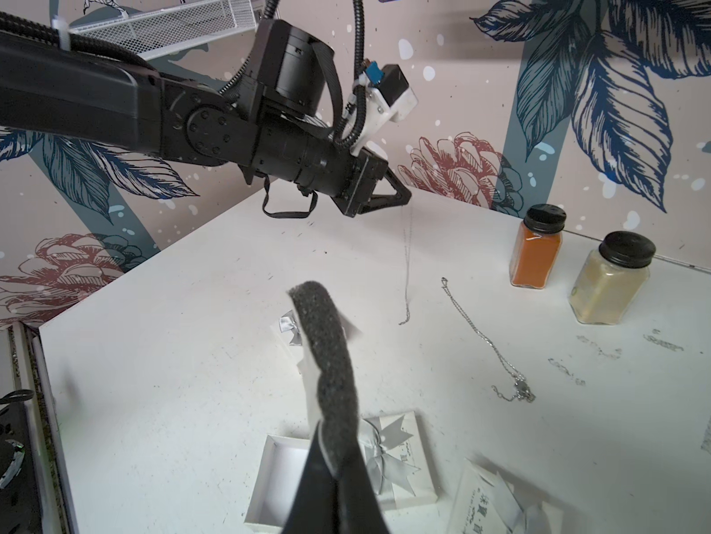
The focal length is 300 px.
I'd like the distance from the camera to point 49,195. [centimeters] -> 50.7
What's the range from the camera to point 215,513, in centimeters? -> 29.7
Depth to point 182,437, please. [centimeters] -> 35.1
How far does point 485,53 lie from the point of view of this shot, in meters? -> 0.488
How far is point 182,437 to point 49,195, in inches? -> 19.6
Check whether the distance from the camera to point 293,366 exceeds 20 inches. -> no
